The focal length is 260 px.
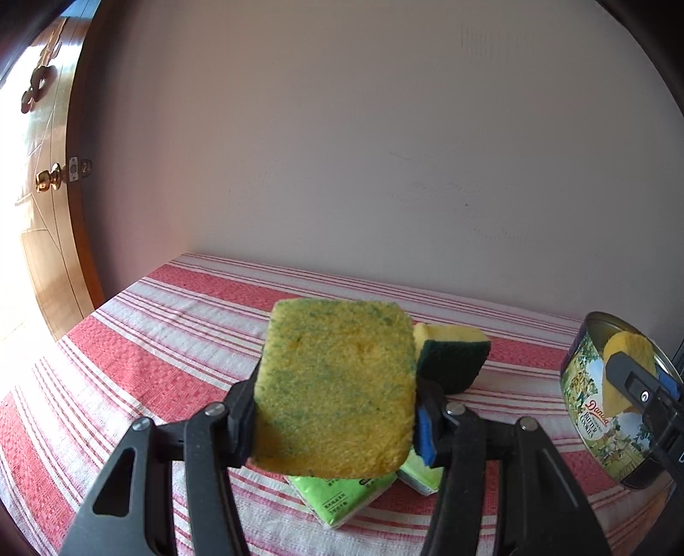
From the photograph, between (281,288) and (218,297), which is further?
(281,288)

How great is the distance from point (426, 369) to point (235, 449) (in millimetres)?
156

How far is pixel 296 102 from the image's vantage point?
1.004 feet

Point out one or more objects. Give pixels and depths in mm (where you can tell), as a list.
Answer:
- cookie tin (607,411)
- yellow sponge (338,385): 83 mm
- red-striped bench cloth (171,325): 255 mm

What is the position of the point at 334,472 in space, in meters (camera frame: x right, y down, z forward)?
(0.000, 0.057, 0.068)

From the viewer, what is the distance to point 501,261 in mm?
342

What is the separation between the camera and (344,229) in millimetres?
379

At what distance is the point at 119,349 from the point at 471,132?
0.505 metres

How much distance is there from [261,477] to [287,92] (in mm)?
447

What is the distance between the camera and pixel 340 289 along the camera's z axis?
0.361 m

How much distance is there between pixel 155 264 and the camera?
0.498 meters

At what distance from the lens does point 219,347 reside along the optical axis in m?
0.237

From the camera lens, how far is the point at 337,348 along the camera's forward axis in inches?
3.56

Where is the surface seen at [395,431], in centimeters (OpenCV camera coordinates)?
(1.9, 4.5, 7.4)

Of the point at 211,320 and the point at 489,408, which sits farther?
the point at 211,320

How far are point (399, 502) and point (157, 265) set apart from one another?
616mm

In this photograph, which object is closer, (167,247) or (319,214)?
(319,214)

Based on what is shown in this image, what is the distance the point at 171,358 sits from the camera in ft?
0.695
